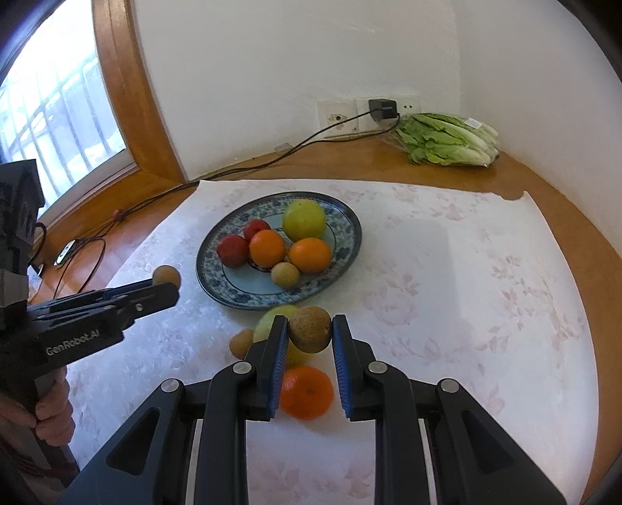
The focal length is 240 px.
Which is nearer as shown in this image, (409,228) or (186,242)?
(409,228)

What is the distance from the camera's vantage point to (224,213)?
0.335 meters

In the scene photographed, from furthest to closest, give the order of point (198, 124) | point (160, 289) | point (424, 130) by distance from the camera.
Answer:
1. point (198, 124)
2. point (424, 130)
3. point (160, 289)

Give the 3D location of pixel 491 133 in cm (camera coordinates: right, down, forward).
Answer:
(36.1, -25.7, 32.6)

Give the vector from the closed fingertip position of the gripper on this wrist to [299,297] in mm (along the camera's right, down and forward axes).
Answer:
(-10, -9, 62)

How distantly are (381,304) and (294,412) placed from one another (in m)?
0.111

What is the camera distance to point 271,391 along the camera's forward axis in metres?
0.072

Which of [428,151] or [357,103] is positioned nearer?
[428,151]

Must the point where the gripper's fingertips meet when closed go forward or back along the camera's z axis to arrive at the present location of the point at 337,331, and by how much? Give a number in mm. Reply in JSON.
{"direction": "back", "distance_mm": 26}

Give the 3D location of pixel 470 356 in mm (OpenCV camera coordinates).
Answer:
(121, 71, 143)

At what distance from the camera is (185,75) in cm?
32.5

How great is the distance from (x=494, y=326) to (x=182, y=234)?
388 millimetres

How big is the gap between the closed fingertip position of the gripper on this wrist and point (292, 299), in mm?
65

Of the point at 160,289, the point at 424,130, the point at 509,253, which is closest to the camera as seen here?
the point at 160,289

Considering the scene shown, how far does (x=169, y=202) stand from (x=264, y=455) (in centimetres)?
47.9

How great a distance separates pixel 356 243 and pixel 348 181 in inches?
6.38

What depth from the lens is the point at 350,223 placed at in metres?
0.246

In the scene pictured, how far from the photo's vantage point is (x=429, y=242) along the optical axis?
0.230m

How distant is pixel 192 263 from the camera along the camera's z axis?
0.266 m

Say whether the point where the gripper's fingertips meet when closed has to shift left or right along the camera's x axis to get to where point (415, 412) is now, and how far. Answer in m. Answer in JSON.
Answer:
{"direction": "right", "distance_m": 0.029}

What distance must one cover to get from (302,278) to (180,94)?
18.18 inches

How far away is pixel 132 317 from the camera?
0.111 m

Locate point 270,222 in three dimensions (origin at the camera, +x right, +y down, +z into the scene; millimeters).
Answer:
(-48, -49, 286)

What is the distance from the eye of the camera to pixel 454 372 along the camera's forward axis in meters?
0.139

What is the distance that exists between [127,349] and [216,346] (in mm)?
118

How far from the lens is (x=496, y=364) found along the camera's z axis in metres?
0.131

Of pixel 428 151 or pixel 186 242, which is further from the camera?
pixel 428 151
